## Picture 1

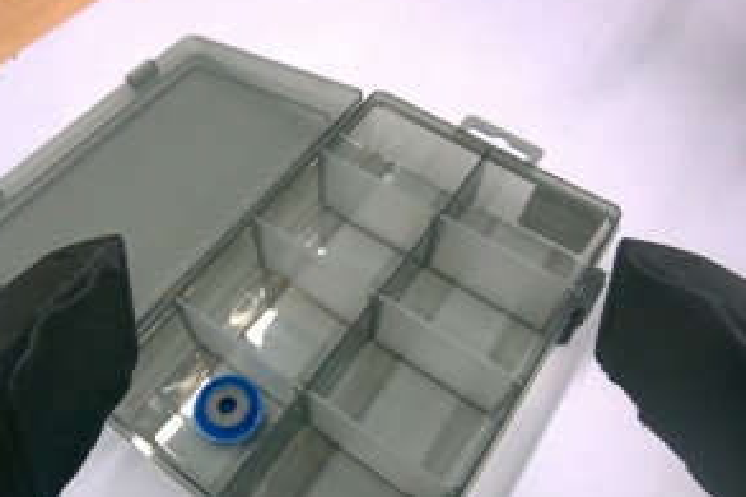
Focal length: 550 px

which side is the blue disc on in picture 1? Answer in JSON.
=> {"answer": "left"}
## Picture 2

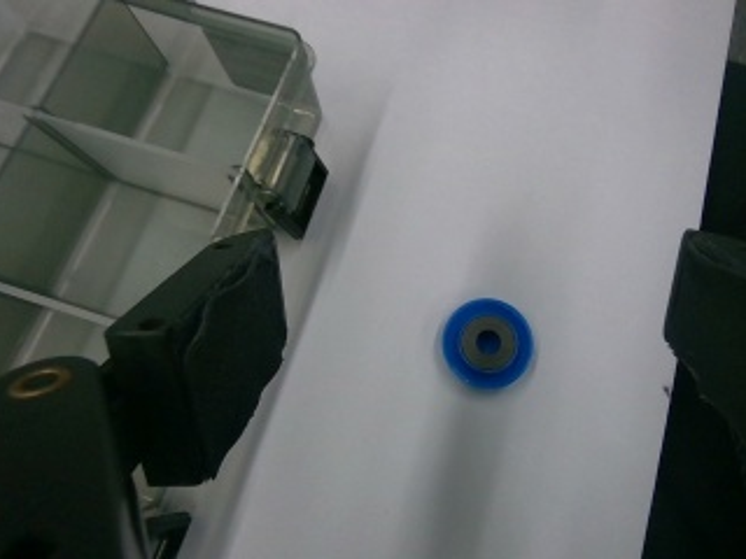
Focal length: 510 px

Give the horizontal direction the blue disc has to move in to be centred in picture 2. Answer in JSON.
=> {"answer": "left"}
